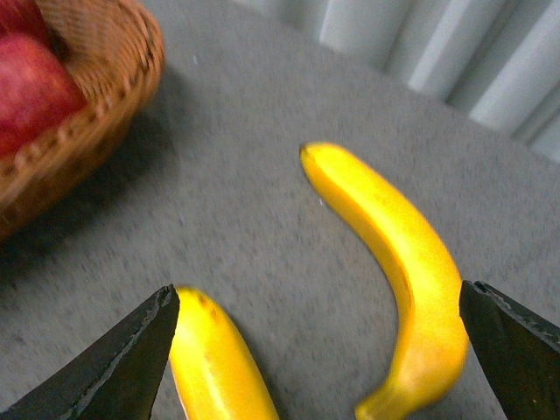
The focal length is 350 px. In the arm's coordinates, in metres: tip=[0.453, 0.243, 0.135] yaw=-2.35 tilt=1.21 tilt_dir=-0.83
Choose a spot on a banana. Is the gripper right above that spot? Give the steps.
Banana: at (220, 385)
Where the gripper would land: (265, 386)
Error right in the image: about -0.023 m
Error up in the image: about -0.009 m
Image right, in the arm's axes = (cos(yaw), sin(yaw)) = (cos(-2.35), sin(-2.35)) = (-0.703, -0.711)
Image up, in the arm's axes = (-sin(yaw), cos(yaw)) = (0.711, -0.703)
Move = error right * image right + error up * image up = -0.023 * (-0.703, -0.711) + (-0.009) * (0.711, -0.703) = (0.010, 0.023) m
Target = tip + move = (0.453, 0.243) + (0.010, 0.023) = (0.463, 0.266) m
Distance to move = sqrt(0.010^2 + 0.023^2) = 0.025 m
Lined up (within 0.02 m)? 0.025 >= 0.02, so no
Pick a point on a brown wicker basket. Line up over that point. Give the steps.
Brown wicker basket: at (108, 39)
Where the gripper would land: (265, 386)
Error right in the image: about -0.153 m
Error up in the image: about 0.260 m
Image right, in the arm's axes = (cos(yaw), sin(yaw)) = (cos(-2.35), sin(-2.35)) = (-0.703, -0.711)
Image up, in the arm's axes = (-sin(yaw), cos(yaw)) = (0.711, -0.703)
Move = error right * image right + error up * image up = -0.153 * (-0.703, -0.711) + 0.260 * (0.711, -0.703) = (0.292, -0.074) m
Target = tip + move = (0.453, 0.243) + (0.292, -0.074) = (0.745, 0.169) m
Distance to move = sqrt(0.292^2 + (-0.074)^2) = 0.301 m
Lined up before the move (within 0.02 m)? 0.301 >= 0.02, so no
